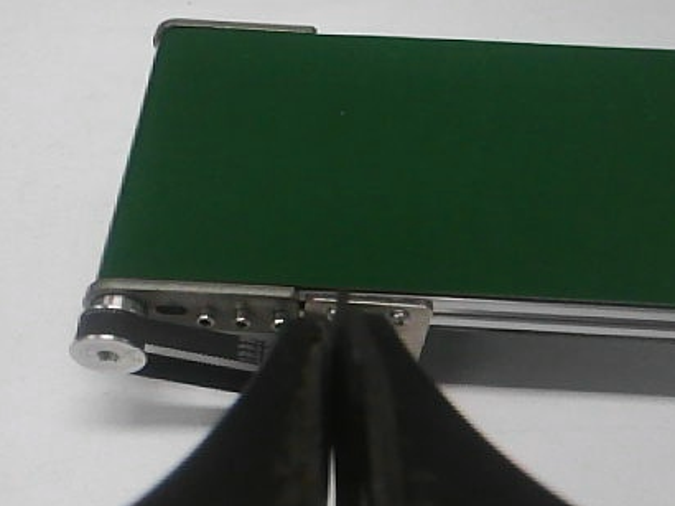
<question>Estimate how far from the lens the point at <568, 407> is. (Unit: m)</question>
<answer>0.362 metres.</answer>
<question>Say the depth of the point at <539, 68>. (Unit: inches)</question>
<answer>15.3 inches.</answer>
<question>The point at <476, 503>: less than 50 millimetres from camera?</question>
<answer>No.</answer>
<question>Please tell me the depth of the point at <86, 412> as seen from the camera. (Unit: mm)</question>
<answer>351 millimetres.</answer>
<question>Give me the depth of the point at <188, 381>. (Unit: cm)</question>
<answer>32.2 centimetres.</answer>
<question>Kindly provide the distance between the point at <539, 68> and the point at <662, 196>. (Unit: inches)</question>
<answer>3.5 inches.</answer>
